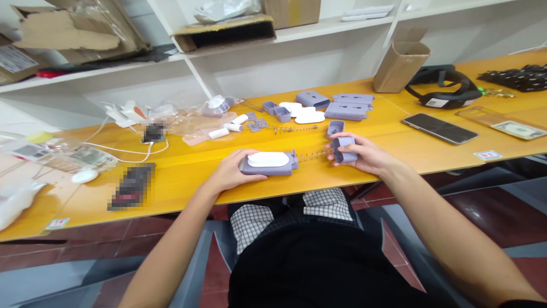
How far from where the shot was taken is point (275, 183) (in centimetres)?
36.8

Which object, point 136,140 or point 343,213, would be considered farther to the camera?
point 136,140

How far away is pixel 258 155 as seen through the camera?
1.174ft

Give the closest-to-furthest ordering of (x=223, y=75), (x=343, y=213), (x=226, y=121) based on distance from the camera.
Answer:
(x=343, y=213), (x=226, y=121), (x=223, y=75)

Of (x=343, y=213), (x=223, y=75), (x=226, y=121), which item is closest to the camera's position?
(x=343, y=213)

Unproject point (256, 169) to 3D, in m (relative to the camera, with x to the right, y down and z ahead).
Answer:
(-0.040, 0.047, 0.354)

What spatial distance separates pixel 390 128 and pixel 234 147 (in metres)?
0.463

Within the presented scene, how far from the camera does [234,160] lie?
334mm

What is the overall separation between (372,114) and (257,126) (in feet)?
1.253

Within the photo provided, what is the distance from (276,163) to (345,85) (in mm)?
573

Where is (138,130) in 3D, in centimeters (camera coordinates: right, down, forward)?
(-51.7, -11.8, 60.4)

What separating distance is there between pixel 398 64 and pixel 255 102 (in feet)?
1.609

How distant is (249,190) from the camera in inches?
14.05

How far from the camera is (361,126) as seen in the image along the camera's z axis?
1.576 ft

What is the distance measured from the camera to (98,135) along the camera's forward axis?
2.117 ft

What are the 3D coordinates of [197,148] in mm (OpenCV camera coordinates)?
(-239, -22, 490)

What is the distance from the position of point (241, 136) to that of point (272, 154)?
19.2cm

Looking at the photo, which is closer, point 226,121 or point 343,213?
point 343,213

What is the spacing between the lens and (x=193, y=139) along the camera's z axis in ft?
1.625

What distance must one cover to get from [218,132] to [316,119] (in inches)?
12.74

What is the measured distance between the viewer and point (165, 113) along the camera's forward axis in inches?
25.41

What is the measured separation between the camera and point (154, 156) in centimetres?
49.2
